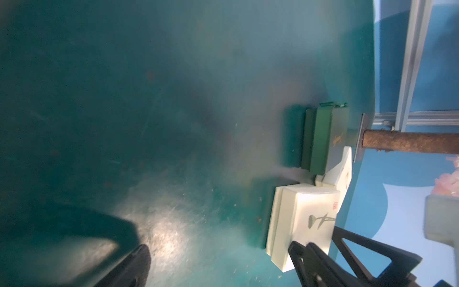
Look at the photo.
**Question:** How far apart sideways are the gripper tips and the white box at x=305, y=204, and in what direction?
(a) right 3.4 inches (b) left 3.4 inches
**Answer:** a

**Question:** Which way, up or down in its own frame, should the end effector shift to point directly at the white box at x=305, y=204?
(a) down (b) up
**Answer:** a

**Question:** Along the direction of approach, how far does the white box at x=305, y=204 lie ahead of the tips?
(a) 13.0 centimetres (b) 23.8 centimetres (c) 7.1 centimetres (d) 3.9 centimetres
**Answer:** c

